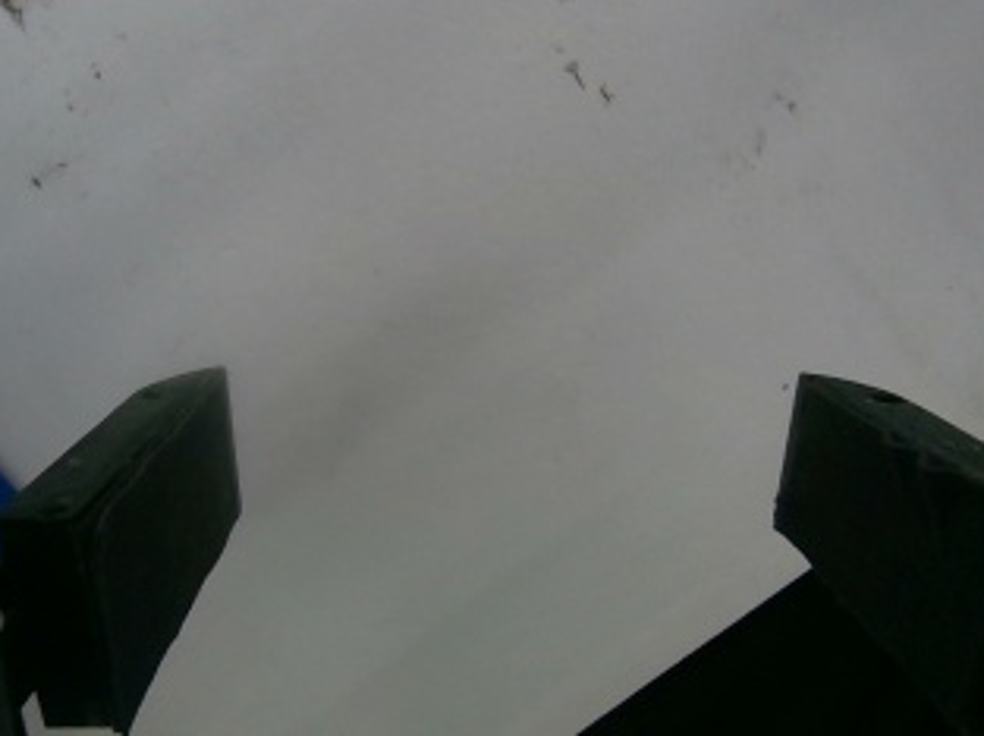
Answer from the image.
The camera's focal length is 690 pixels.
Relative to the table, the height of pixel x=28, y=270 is 0.0 in.
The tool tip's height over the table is 3.1 in.
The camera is 7.4 in above the table.
